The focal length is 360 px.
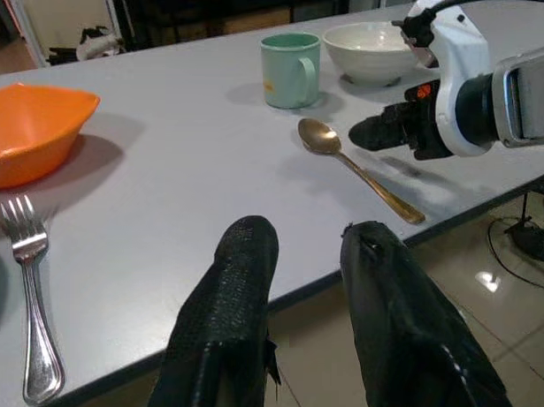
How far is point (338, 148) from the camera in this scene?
0.38 metres

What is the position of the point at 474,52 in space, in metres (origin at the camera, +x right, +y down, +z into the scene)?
(0.138, -0.103, 0.241)

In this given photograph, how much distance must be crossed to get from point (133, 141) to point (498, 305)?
3.402ft

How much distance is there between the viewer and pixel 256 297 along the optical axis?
6.5cm

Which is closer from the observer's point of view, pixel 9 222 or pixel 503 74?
pixel 503 74

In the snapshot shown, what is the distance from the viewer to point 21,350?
21.7cm

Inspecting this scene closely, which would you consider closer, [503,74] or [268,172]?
[503,74]

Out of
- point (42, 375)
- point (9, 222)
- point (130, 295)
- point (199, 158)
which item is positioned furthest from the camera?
point (199, 158)

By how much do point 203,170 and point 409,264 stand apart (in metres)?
0.31

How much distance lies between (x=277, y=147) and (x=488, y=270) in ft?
3.24

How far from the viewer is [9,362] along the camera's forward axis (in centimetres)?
21.2

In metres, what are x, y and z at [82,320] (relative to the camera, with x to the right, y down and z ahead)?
(-0.122, 0.076, 0.232)

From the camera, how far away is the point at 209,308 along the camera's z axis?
62mm

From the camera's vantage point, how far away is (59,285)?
257 mm

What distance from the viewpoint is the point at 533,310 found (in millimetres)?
970

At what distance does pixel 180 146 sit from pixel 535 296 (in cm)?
109.1

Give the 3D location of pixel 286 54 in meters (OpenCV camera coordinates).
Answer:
(0.017, -0.177, 0.427)

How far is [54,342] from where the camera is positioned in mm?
221

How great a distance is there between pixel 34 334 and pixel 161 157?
0.21 metres

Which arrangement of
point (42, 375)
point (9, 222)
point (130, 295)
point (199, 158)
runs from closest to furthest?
point (42, 375)
point (130, 295)
point (9, 222)
point (199, 158)

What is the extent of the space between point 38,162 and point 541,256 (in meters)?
1.32

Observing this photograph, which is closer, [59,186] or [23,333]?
[23,333]

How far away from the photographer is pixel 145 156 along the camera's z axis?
0.39 meters
